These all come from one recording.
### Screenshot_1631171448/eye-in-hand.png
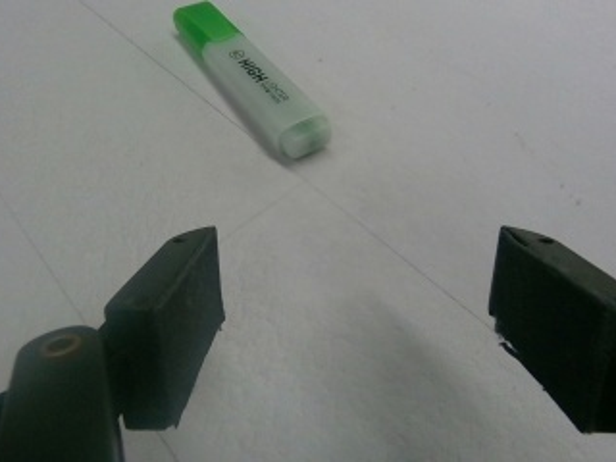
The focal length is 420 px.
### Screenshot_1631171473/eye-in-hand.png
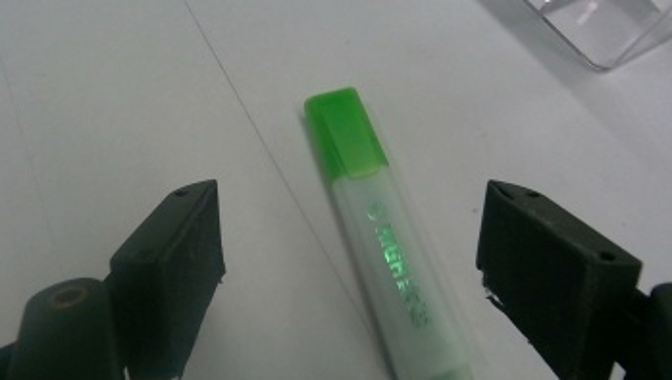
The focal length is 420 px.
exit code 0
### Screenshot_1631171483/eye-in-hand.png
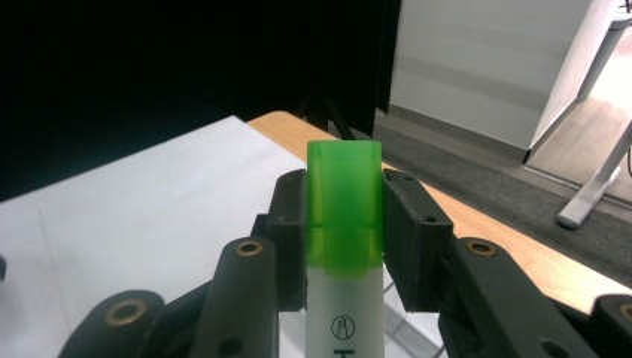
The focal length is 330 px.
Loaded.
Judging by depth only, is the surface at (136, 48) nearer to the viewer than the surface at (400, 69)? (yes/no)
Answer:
yes
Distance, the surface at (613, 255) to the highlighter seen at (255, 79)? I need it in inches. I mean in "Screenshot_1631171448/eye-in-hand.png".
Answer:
6.3
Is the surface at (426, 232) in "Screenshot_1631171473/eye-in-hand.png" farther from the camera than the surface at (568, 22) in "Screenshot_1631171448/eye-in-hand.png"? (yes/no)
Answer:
no
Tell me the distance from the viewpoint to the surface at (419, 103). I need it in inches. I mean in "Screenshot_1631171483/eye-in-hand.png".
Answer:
71.0
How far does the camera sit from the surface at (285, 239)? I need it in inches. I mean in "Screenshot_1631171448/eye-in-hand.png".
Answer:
6.1
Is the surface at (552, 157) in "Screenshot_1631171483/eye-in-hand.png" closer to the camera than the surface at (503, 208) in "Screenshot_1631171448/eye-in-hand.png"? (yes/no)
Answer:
no
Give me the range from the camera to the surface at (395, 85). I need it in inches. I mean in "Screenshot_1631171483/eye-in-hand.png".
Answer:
73.3
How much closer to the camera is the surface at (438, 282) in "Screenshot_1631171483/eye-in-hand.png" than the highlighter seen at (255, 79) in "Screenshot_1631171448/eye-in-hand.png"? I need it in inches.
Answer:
4.5
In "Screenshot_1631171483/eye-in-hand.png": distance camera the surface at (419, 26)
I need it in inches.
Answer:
63.0
